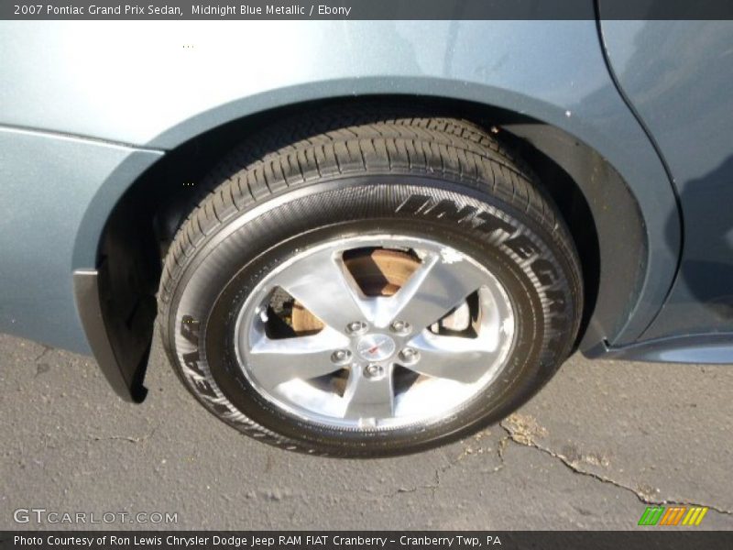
Which is physically bigger? the chrome wheel rim @ (x=377, y=336) or the wheel arch @ (x=207, y=140) -> The wheel arch
depth of the chrome wheel rim @ (x=377, y=336)
Write numbers in words. -> One hundred seventy-five centimetres
